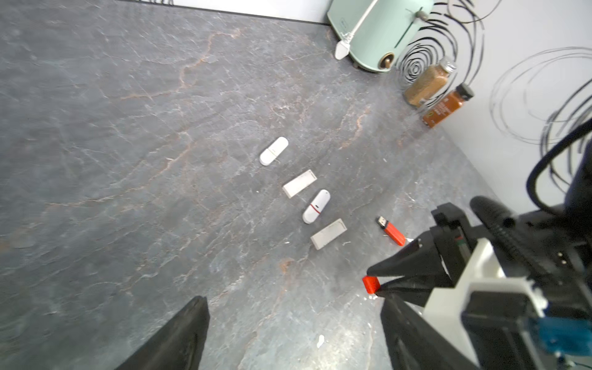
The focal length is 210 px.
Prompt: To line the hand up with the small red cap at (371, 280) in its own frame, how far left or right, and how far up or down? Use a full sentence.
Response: In the tool frame, pointing the fingers straight at the small red cap at (371, 280) calls for a shift of 9 cm to the right and 10 cm down.

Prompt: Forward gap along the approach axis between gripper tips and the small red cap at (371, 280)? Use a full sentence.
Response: The small red cap at (371, 280) lies ahead of the gripper tips, along the gripper axis, by 10 cm.

